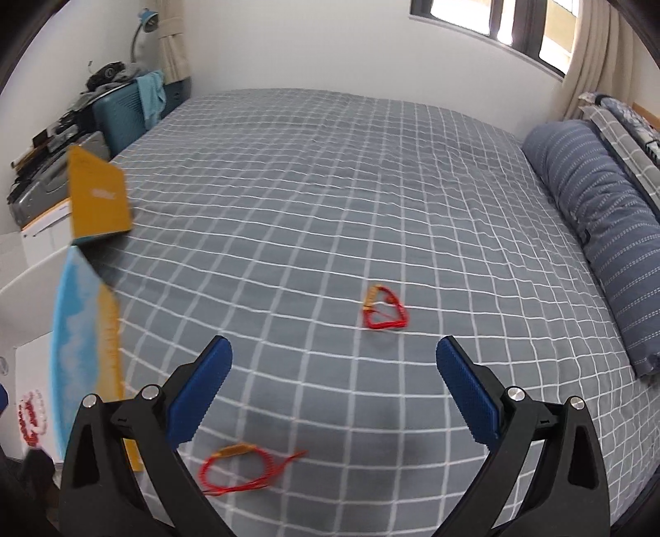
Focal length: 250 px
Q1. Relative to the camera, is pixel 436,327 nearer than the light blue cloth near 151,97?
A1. Yes

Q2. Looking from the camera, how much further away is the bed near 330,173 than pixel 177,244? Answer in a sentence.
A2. From the viewpoint, the bed near 330,173 is farther than pixel 177,244 by approximately 17.0 cm.

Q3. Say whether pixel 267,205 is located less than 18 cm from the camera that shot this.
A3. No

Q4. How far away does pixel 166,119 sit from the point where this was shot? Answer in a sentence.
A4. The distance from the camera to pixel 166,119 is 74.7 cm.

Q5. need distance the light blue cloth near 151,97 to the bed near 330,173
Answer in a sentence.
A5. The distance separating the light blue cloth near 151,97 and the bed near 330,173 is roughly 92.5 cm.

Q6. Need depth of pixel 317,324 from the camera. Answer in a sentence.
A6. The distance between the lens and pixel 317,324 is 28.0 cm.

